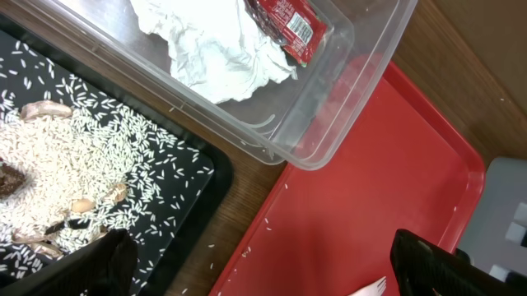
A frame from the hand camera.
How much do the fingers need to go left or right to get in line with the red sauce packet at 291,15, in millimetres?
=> right by 28
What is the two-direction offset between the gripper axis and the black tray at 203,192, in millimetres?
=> left by 59 / down by 84
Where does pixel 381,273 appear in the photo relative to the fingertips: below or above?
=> below
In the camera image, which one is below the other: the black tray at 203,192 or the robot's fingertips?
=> the robot's fingertips
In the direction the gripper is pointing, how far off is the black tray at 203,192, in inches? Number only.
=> 5.8
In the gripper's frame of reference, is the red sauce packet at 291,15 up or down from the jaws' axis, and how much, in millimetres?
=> up by 75
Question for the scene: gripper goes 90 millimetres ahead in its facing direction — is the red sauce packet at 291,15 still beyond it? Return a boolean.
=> true
